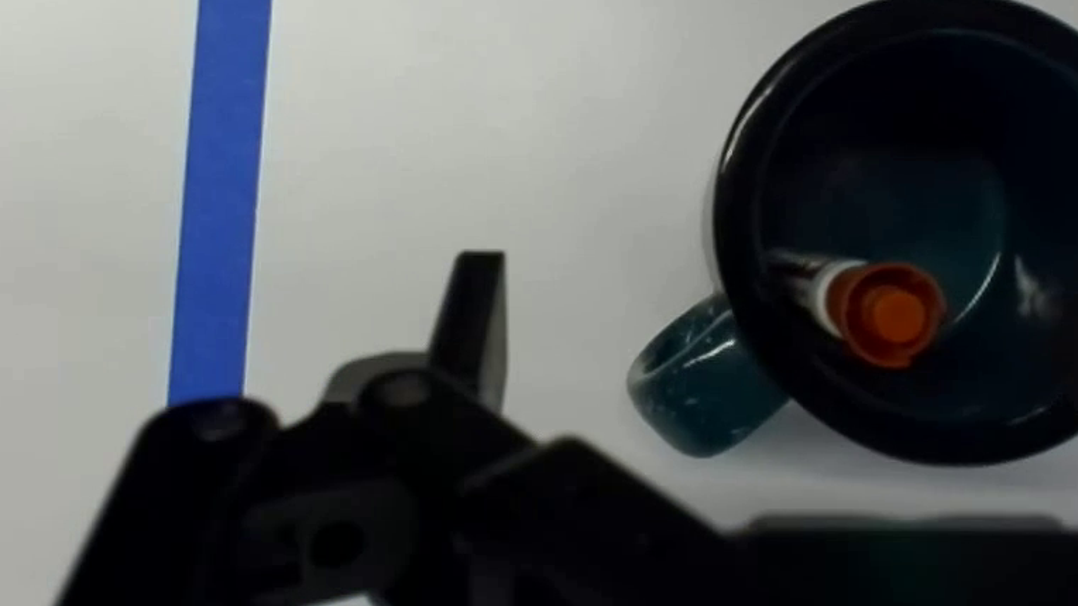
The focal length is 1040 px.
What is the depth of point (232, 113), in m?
0.329
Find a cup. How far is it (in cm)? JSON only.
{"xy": [950, 150], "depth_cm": 30.4}
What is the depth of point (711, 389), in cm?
23.7
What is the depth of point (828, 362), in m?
0.225
